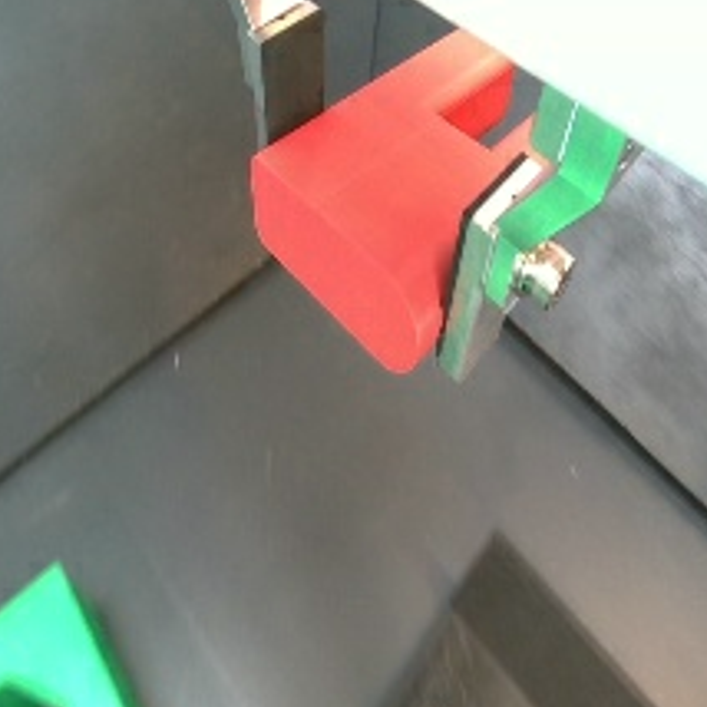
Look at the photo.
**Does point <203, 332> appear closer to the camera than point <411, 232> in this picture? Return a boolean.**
False

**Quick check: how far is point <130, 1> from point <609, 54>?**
The Euclidean distance from point <130, 1> to point <609, 54> measures 0.311 meters.

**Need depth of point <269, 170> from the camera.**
The distance from the camera to point <269, 170> is 0.147 meters.

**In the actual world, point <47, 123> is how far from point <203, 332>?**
The estimated distance from point <203, 332> to point <47, 123> is 0.127 meters.

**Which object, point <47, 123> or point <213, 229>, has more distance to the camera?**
Out of point <47, 123> and point <213, 229>, the one further from the camera is point <213, 229>.

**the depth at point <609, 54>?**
The camera is separated from point <609, 54> by 0.066 meters.

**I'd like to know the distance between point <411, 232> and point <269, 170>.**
The Euclidean distance from point <411, 232> to point <269, 170> measures 0.044 meters.

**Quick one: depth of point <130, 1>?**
Relative to the camera, point <130, 1> sits at a depth of 0.298 meters.

